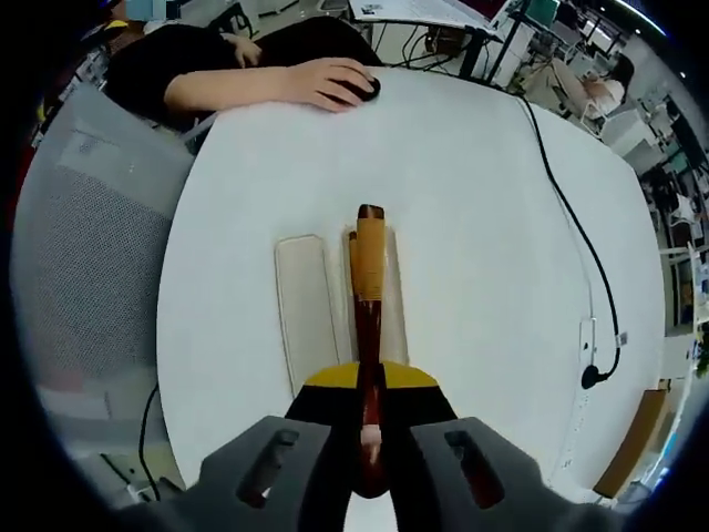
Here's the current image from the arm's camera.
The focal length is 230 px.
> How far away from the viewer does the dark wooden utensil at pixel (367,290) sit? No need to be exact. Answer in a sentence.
The depth is 12 cm.
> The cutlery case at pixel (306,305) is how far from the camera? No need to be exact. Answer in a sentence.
I'd estimate 21 cm.
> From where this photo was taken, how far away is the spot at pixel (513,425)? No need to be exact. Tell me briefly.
Maybe 18 cm.
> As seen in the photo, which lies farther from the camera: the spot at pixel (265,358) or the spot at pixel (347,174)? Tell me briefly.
the spot at pixel (347,174)
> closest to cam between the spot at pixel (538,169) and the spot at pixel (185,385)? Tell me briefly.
The spot at pixel (185,385), it seems.
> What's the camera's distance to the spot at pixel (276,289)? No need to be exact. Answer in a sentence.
I'd estimate 22 cm.
